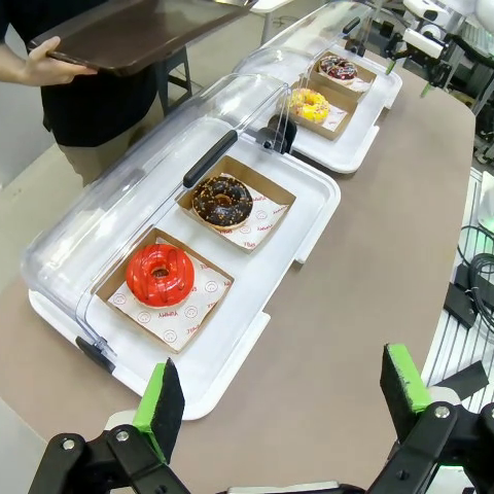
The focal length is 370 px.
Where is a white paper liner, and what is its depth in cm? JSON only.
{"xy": [173, 324], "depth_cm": 48.4}
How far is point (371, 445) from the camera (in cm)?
44.5
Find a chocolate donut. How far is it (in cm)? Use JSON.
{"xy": [221, 200], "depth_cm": 56.8}
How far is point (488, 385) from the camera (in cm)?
65.1
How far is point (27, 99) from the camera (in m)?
1.52
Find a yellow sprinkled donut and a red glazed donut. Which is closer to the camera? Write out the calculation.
Yellow sprinkled donut: at (308, 103), depth ≈ 72.2 cm
Red glazed donut: at (160, 270), depth ≈ 49.6 cm
Depths: 49.6 < 72.2
Closer to the camera: red glazed donut
